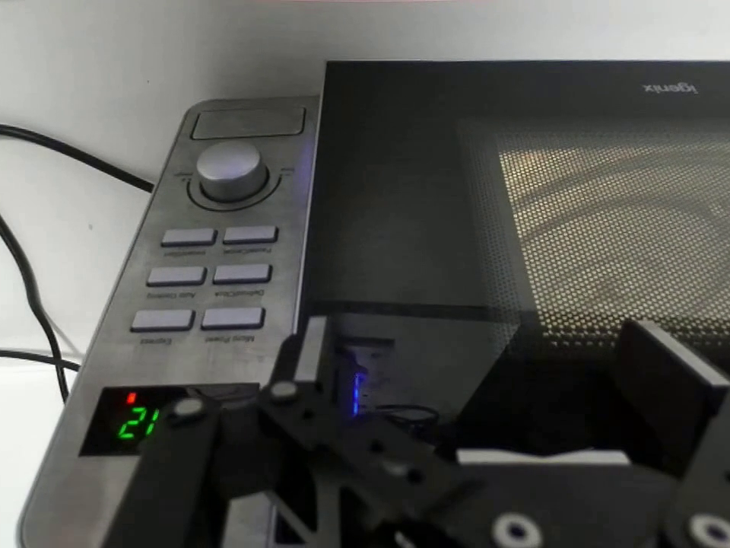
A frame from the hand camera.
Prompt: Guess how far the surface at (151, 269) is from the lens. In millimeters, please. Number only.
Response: 215

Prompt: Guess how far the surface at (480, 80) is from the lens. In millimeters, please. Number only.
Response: 278

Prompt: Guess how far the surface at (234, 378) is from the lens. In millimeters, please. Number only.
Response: 183

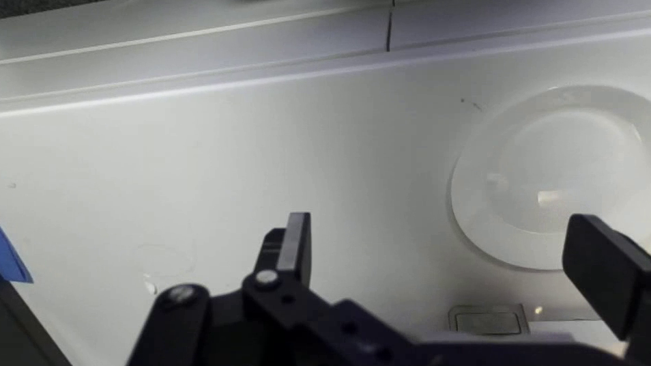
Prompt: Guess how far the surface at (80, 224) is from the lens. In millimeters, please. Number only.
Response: 531

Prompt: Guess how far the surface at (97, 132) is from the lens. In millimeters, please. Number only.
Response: 458

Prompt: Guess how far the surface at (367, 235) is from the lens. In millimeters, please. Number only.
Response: 478

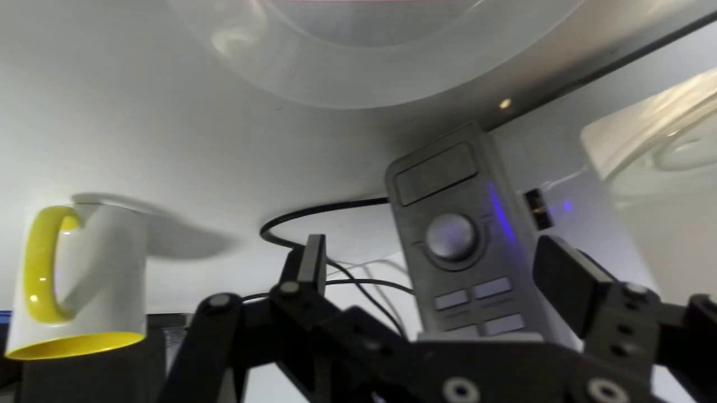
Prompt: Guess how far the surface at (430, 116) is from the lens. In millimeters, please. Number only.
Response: 281

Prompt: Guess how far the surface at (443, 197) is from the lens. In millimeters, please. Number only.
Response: 269

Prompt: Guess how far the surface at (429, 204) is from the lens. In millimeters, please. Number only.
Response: 274

